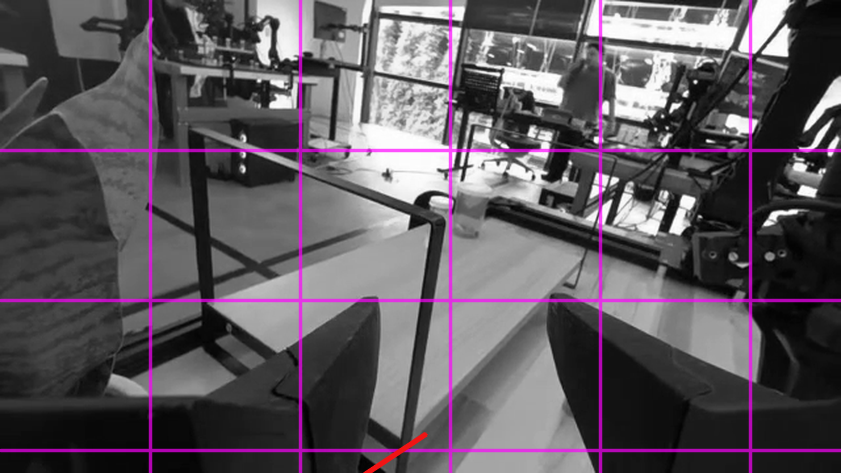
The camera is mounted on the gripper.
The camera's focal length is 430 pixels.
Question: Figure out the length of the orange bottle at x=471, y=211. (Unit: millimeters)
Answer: 70 millimetres.

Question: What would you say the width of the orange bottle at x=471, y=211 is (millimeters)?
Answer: The orange bottle at x=471, y=211: about 45 millimetres.

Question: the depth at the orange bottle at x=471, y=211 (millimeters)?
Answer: It's about 557 millimetres away.

